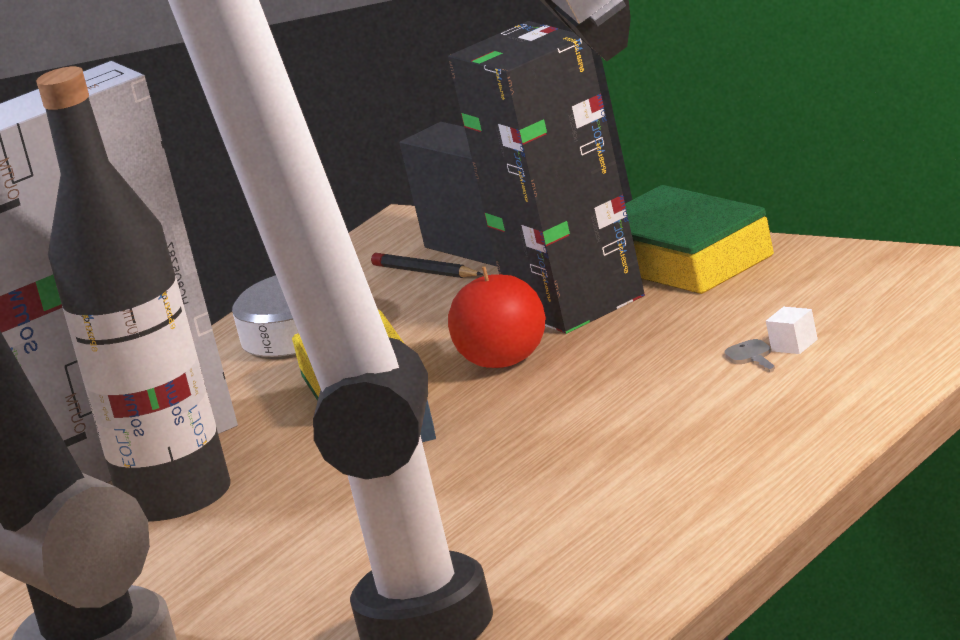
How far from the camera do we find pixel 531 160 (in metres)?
2.624

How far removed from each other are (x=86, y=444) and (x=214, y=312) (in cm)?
222.1

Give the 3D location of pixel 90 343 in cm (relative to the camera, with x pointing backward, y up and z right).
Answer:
(-249.2, -1.5, -25.1)

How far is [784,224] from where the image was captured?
3156mm

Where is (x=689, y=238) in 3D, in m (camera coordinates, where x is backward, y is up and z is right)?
(-2.684, 0.057, 0.146)

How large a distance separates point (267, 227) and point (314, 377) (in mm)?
455

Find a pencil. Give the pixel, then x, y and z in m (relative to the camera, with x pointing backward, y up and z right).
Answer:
(423, 265), at (-2.828, 0.040, -0.041)

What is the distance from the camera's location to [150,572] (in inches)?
97.05

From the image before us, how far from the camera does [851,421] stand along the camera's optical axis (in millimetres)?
2444

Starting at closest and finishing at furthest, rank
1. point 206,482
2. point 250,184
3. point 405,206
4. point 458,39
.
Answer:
point 250,184
point 206,482
point 405,206
point 458,39

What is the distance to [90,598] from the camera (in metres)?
2.288

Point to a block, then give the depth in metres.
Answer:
[791,330], 2.551 metres

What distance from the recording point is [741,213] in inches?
106.52

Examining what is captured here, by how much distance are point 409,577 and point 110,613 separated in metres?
0.188

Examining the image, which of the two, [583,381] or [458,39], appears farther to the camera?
[458,39]

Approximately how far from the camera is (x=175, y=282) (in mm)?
2506

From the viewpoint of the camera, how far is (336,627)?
7.666ft

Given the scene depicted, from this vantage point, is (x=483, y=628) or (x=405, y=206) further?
(x=405, y=206)

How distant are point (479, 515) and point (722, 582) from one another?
214mm
